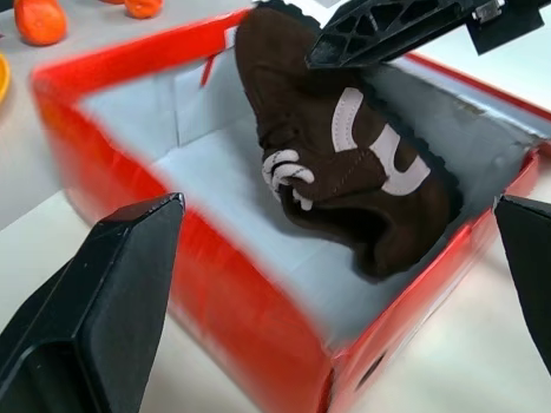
Relative to the camera, the spot at (159, 204) sits at a depth of 0.093 meters.
The distance separating the spot at (243, 196) and the spot at (430, 395) is roughly 0.142 meters.
The camera sees the spot at (144, 247) at a depth of 0.082 meters.
The spot at (372, 170) is at a depth of 0.227 meters.
From the spot at (124, 91) to the spot at (199, 174) it is 0.063 meters.
The spot at (124, 91) lies at roughly 0.255 meters from the camera.
